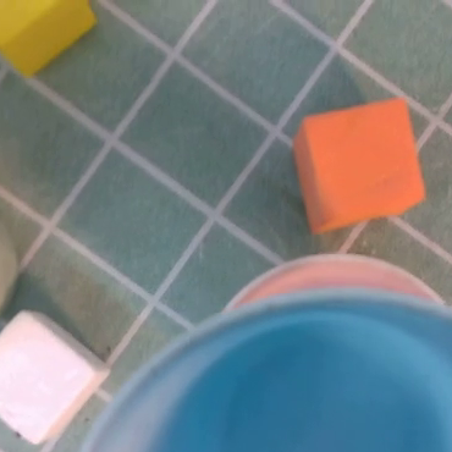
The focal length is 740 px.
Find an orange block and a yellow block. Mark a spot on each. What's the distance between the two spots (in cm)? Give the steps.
Orange block: pixel (356, 153), depth ≈ 24.5 cm
Yellow block: pixel (29, 31), depth ≈ 24.5 cm
Difference across the image ≈ 11.5 cm
Depth difference = 24.5 - 24.5 = 0.0 cm
Straight-line distance = √(difference across the image² + depth difference²) = √(11.5² + 0.0²) = 11.5 cm
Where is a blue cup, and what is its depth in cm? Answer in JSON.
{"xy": [318, 440], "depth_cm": 17.1}
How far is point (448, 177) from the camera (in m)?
0.282
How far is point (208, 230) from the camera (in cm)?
27.6
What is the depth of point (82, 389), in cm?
24.8
